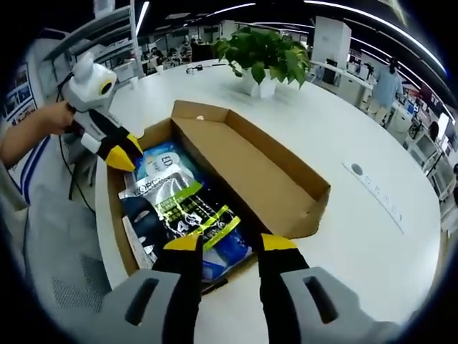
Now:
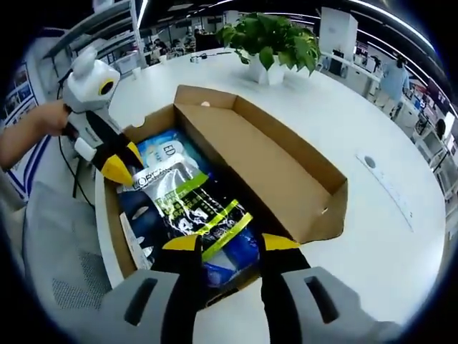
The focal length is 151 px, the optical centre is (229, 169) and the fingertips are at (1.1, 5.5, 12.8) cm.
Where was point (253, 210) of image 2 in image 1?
[241, 214]
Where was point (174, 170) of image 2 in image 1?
[172, 179]
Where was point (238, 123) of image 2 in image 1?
[230, 136]
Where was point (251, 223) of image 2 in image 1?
[239, 225]
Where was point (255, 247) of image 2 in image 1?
[244, 247]
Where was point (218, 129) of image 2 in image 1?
[211, 142]
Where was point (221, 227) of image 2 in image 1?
[213, 228]
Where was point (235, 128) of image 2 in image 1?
[226, 141]
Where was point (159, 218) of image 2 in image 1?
[158, 221]
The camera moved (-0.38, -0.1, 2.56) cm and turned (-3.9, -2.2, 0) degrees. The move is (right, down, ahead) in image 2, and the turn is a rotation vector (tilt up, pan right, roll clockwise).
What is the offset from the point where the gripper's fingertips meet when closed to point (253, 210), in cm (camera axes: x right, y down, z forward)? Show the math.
Same point in image 1: (241, 214)
Lens distortion: small
With the camera's turn undone = (241, 214) rotated by (3.9, 2.2, 0) degrees = (247, 203)
Disparity in y = 203 - 210 = -7 px, too small to triangulate
Depth ~ 15.2 cm
Right of the camera = (x - centre x) * depth / focal length = (253 - 229) * 15.2 / 151 = 2.4 cm
Down from the camera = (y - centre y) * depth / focal length = (210 - 169) * 15.2 / 151 = 4.1 cm
From the fingertips = (right, down, depth) - fingertips = (2.4, 4.1, 15.2) - (1.1, 5.5, 12.8) = (1.3, -1.4, 2.4) cm
Between the fingers? no
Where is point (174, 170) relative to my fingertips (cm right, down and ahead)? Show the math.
Same point in image 1: (172, 179)
Lens distortion: small
With the camera's turn undone = (172, 179) rotated by (3.9, 2.2, 0) degrees = (179, 169)
Disparity in x = 179 - 174 = 5 px, too small to triangulate
Depth ~ 20.8 cm
Right of the camera ~ -7.9 cm
Down from the camera ~ 0.2 cm
From the fingertips = (right, down, depth) - fingertips = (-7.9, 0.2, 20.8) - (1.1, 5.5, 12.8) = (-9.0, -5.3, 8.0) cm
Between the fingers? no
